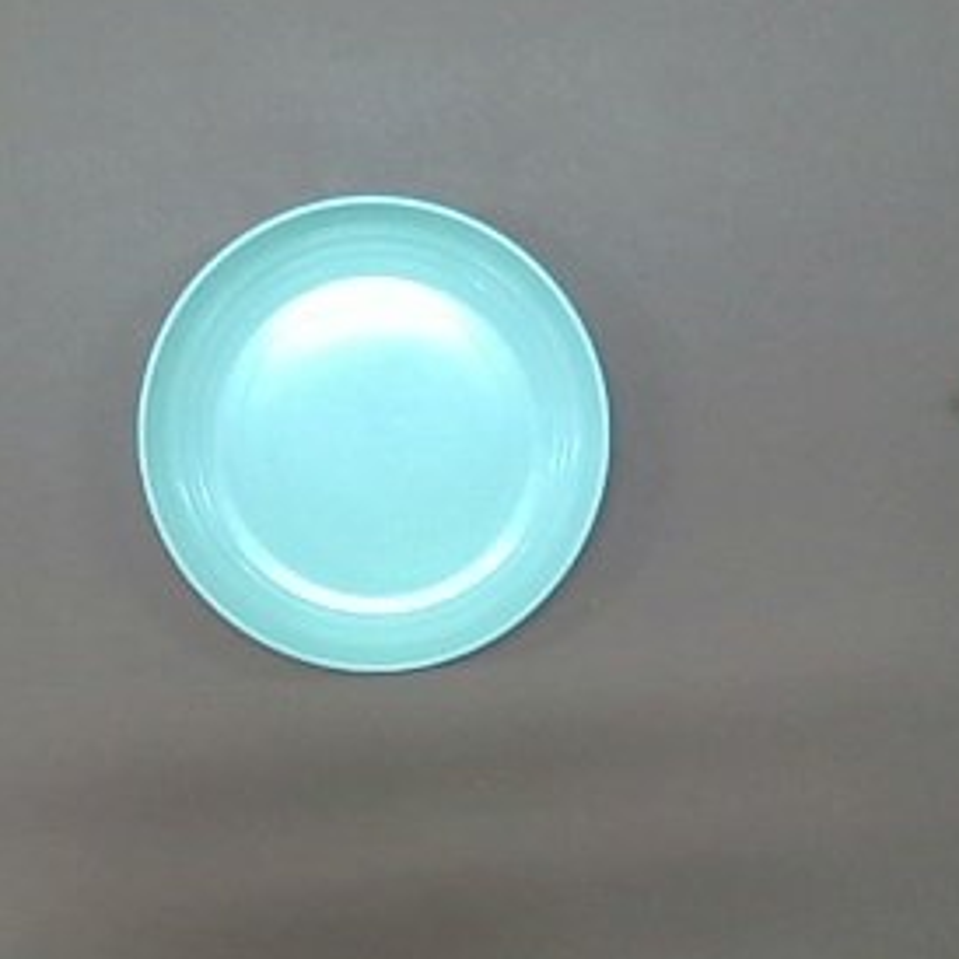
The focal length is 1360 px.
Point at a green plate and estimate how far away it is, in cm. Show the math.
Pixel: (372, 418)
Endpoints: (372, 197), (372, 670)
Apparent size = 670 − 197 = 473 px
Physical size ≈ 19.6 cm
Depth = focal length × physical size / apparent size = 1360 × 19.6 / 473 = 56.4 cm
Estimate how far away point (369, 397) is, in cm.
58.2
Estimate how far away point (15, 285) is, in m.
0.582
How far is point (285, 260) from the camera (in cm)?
56.4
